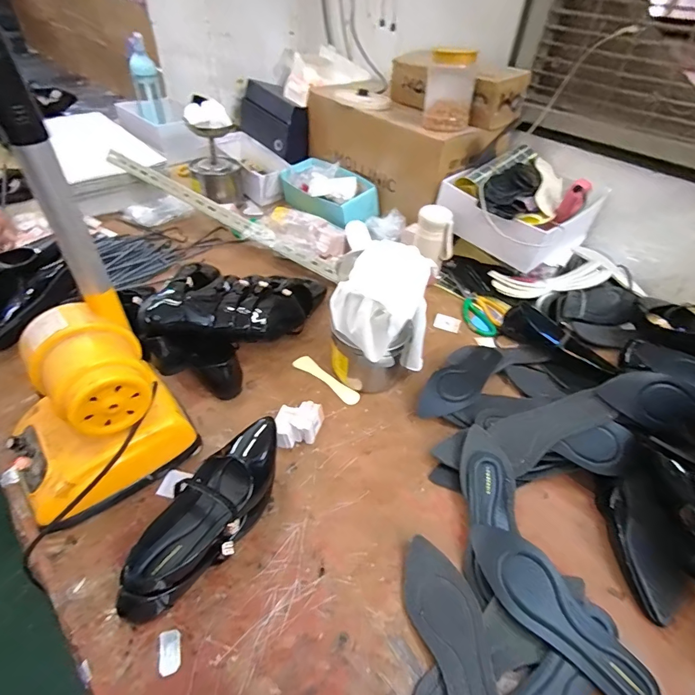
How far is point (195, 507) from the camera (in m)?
0.476
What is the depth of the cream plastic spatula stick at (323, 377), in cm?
72.6
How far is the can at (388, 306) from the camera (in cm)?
65.3
